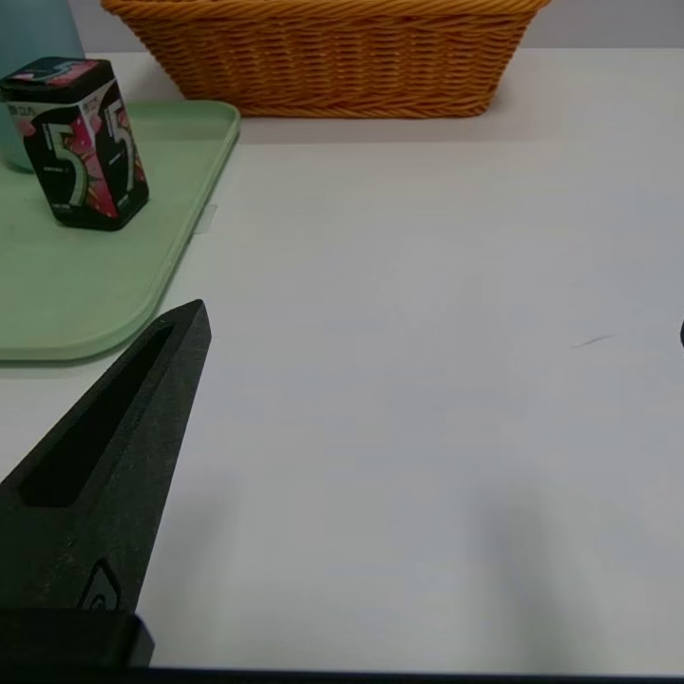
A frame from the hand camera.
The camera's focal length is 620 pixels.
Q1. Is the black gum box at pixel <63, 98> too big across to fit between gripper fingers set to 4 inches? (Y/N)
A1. N

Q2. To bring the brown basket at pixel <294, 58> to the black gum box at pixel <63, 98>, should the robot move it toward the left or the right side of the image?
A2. left

